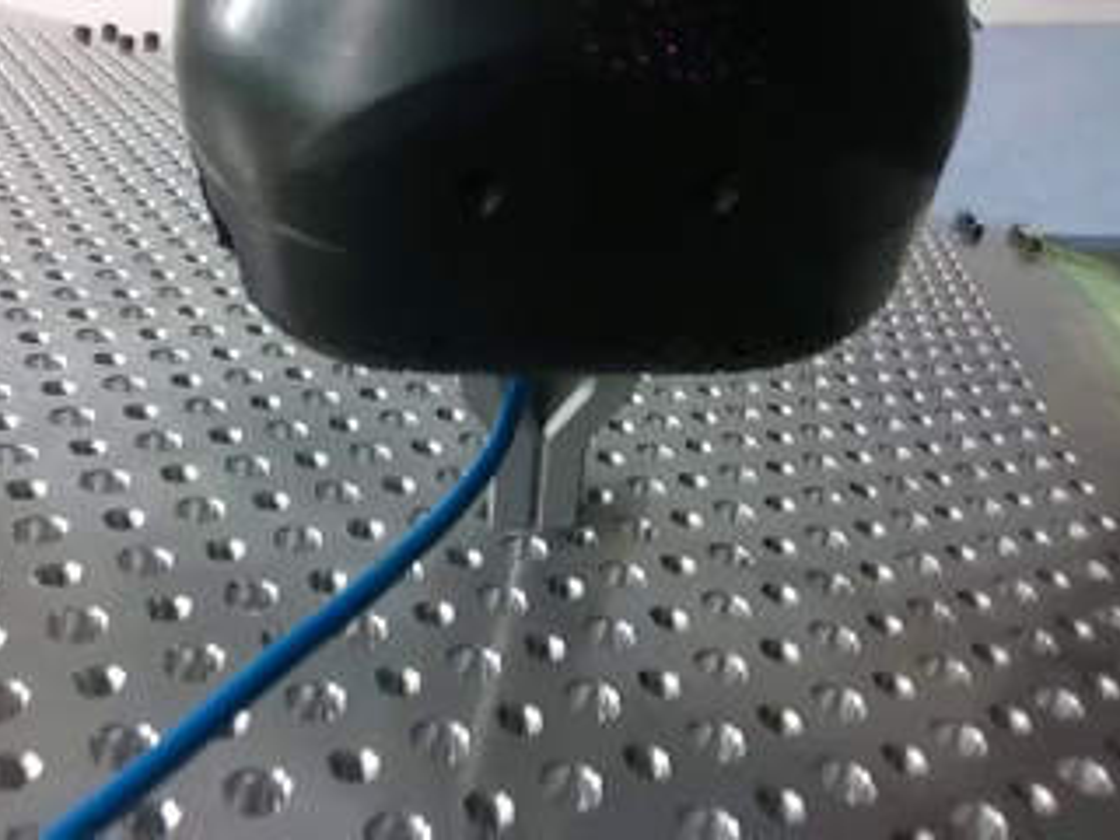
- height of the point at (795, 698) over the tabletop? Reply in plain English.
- Measured up from the tabletop, the point at (795, 698) is at 0.0cm.
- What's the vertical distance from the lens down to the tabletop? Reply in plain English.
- The camera is 11.0cm above the tabletop.
